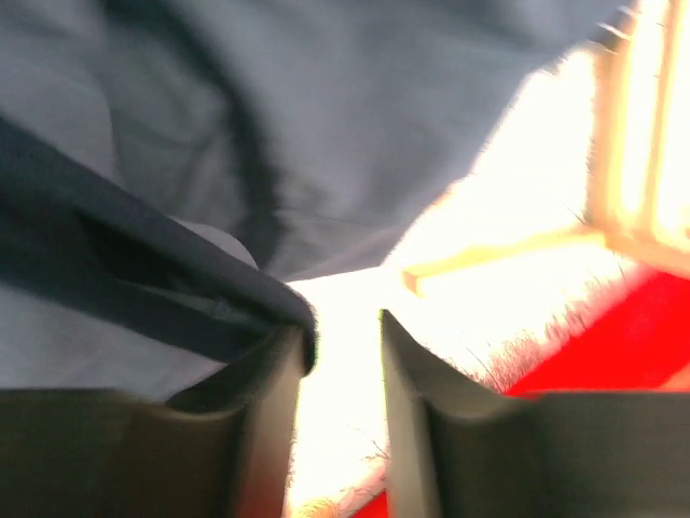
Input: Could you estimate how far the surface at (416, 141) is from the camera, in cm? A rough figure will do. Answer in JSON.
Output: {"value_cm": 15}
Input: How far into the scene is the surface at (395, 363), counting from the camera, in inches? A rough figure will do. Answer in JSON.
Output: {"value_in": 4}
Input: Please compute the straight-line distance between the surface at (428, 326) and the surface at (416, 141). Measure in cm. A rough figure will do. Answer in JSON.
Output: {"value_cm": 13}
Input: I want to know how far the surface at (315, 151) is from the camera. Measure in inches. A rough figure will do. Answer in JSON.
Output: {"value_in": 6}
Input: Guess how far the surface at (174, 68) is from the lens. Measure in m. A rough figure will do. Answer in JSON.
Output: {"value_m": 0.15}
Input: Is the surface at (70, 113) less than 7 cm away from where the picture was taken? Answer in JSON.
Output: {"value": false}
